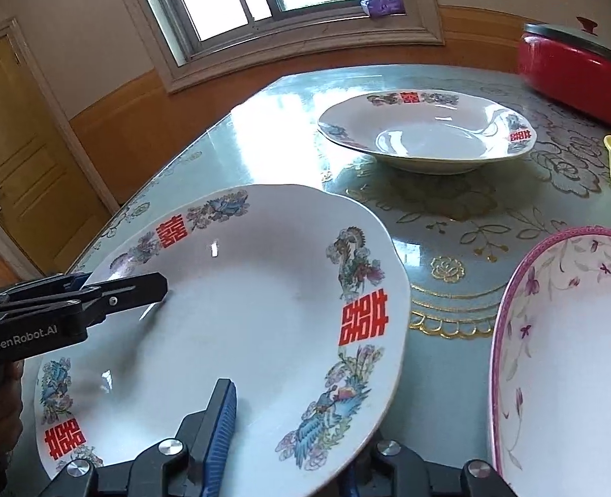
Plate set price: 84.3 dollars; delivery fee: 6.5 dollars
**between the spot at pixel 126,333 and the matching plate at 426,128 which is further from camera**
matching plate at 426,128

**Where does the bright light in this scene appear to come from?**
It appears to be daylight coming through the window at the top of the photo.

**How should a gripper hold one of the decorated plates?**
Gently by the rim, keeping it level

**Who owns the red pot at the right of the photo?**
The photo can't show who owns the red pot.

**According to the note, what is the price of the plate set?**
84.3 dollars

